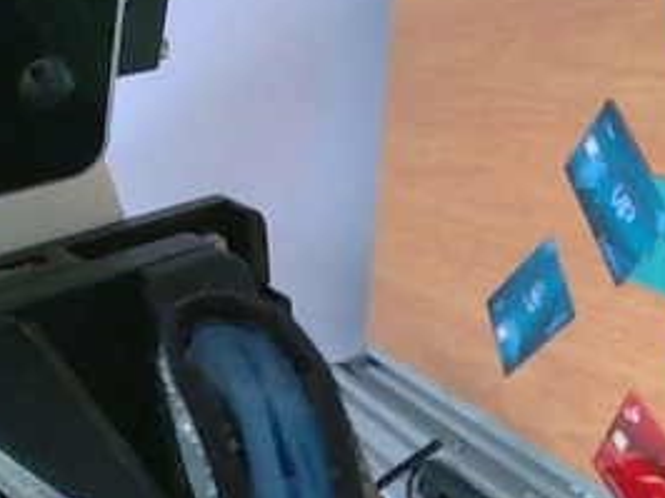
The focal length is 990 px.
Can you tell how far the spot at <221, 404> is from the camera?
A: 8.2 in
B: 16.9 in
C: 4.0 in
C
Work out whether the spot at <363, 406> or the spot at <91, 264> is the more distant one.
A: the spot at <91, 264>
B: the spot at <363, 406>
B
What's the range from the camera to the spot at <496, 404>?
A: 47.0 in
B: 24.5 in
B
